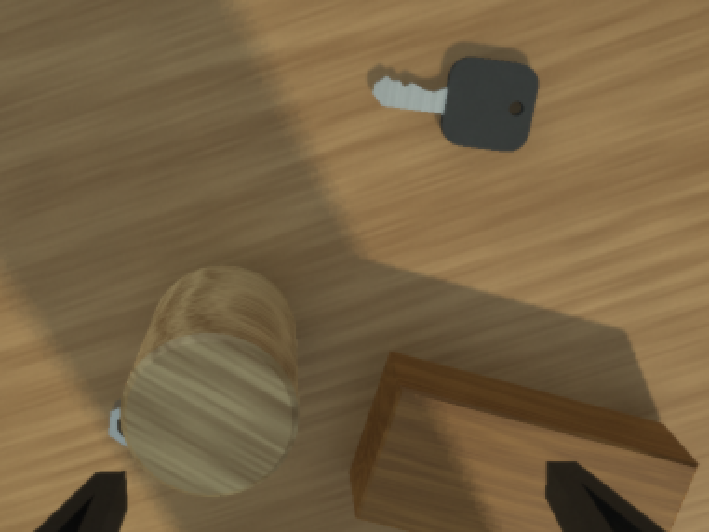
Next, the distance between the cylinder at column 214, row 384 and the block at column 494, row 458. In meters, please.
0.084 metres
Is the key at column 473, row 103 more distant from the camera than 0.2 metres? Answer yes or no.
yes
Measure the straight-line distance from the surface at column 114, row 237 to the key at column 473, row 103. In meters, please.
0.105 metres
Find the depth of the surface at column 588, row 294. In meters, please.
0.259 metres
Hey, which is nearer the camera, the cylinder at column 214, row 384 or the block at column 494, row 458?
the cylinder
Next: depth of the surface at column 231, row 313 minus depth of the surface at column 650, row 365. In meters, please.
-0.055 metres
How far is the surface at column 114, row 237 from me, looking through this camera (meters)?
0.244 metres
